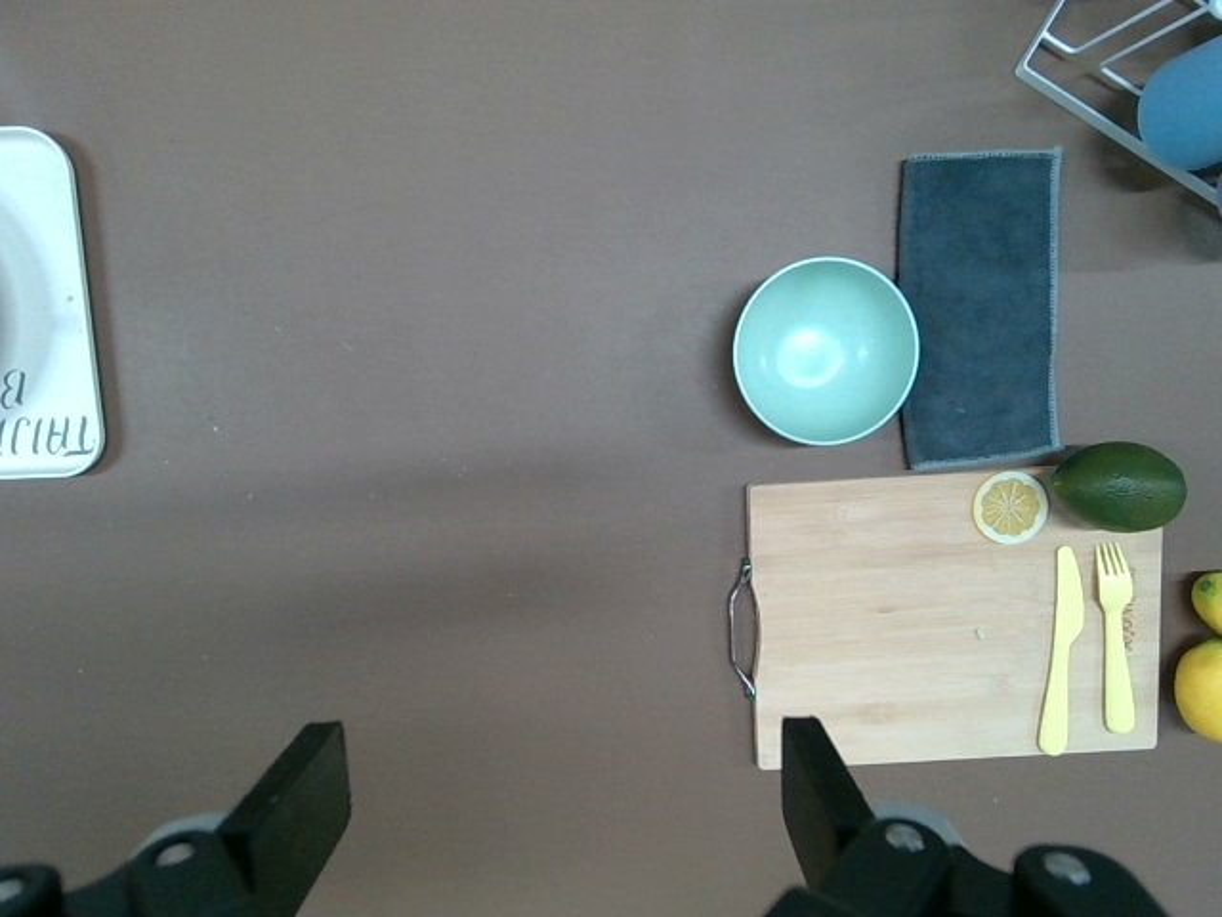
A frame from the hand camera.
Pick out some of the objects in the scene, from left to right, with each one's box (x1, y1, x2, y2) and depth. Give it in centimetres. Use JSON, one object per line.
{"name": "white tray", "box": [0, 126, 105, 480], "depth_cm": 57.8}
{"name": "mint green bowl", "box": [733, 258, 918, 445], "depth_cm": 56.6}
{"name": "wooden cutting board", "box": [748, 472, 1161, 770], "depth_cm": 58.9}
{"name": "dark blue cloth", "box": [897, 147, 1062, 470], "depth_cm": 56.6}
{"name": "yellow lemon", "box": [972, 470, 1048, 544], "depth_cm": 57.6}
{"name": "white dish rack", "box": [1016, 0, 1222, 206], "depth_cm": 55.2}
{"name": "yellow knife", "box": [1037, 546, 1085, 755], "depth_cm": 58.7}
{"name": "green avocado", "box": [1050, 441, 1186, 533], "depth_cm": 52.1}
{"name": "yellow fork", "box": [1096, 543, 1134, 734], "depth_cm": 58.1}
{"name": "blue cup", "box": [1138, 36, 1222, 170], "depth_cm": 47.8}

